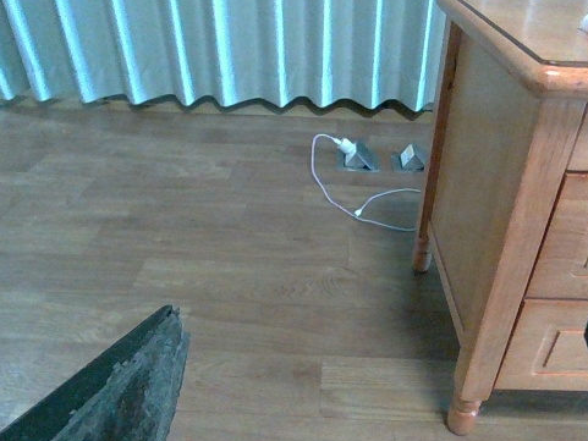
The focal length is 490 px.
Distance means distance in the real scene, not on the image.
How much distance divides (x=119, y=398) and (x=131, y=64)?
174.1 cm

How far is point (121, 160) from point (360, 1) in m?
0.868

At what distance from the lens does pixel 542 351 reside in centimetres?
54.3

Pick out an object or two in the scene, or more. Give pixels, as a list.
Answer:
- white cord (358,213)

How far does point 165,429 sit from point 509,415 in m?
0.715

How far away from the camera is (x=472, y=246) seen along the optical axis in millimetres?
585

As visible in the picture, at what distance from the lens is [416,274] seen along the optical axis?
97.0 cm

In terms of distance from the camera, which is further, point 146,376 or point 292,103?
point 292,103

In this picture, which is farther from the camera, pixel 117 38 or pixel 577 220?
pixel 117 38

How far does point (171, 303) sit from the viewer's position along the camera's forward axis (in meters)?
0.922

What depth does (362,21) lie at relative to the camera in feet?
5.063

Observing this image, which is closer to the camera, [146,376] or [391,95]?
[146,376]

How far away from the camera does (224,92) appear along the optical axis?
5.535 ft

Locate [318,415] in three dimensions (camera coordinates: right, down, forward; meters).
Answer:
(0.036, 0.284, 0.703)

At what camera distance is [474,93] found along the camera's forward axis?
1.909 feet

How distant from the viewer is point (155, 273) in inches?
39.36

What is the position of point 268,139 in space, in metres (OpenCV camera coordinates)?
(-0.078, -0.253, 1.550)

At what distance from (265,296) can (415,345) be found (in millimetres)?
292
